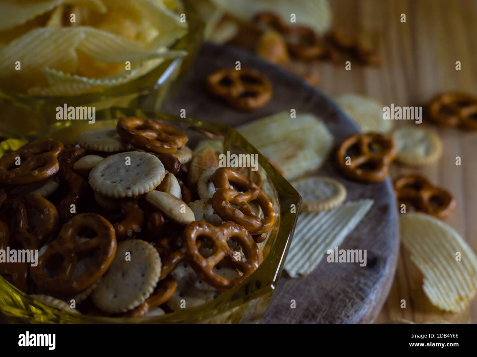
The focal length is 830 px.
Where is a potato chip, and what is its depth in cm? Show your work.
Position in the image: (291, 141)
Edges: (238, 128), (329, 151)
Size in the image = sqrt((329 - 238)**2 + (151 - 128)**2) = 94 px
Physical size ~ 5.2 cm
Distance = focal length * physical size / size in the image = 830 * 5.2 / 94 = 45.9 cm
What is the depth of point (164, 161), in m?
0.348
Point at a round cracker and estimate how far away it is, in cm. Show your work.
Position in the image: (126, 175)
Edges: (89, 181), (164, 169)
Size in the image = sqrt((164 - 89)**2 + (181 - 169)**2) = 76 px
Physical size ~ 3.1 cm
Distance = focal length * physical size / size in the image = 830 * 3.1 / 76 = 33.9 cm
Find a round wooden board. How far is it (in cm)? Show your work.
Position in the image: (368, 235)
Edges: (224, 47), (374, 317)
Size in the image = sqrt((374 - 224)**2 + (317 - 47)**2) = 309 px
Physical size ~ 15.7 cm
Distance = focal length * physical size / size in the image = 830 * 15.7 / 309 = 42.2 cm
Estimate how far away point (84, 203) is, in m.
0.343
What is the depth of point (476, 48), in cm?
59.6
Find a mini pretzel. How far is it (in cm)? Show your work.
Position in the image: (73, 253)
Edges: (44, 288), (109, 222)
Size in the image = sqrt((109 - 44)**2 + (288 - 222)**2) = 93 px
Physical size ~ 3.5 cm
Distance = focal length * physical size / size in the image = 830 * 3.5 / 93 = 31.2 cm
